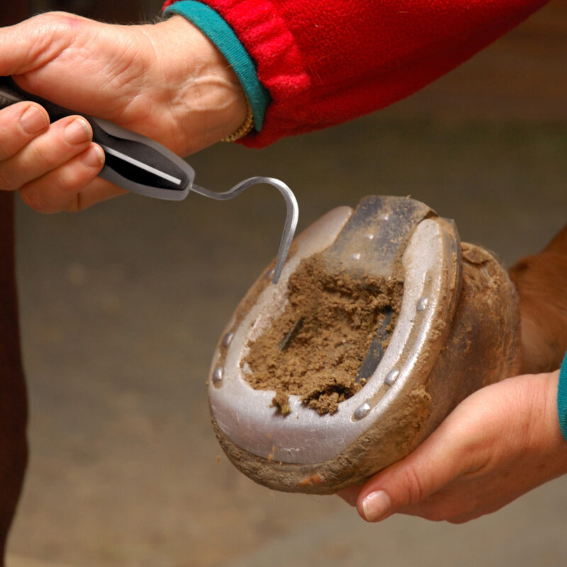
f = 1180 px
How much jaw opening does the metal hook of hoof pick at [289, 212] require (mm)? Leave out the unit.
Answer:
53
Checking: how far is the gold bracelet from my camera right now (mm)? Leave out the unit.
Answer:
618
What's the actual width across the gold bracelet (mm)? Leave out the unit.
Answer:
5
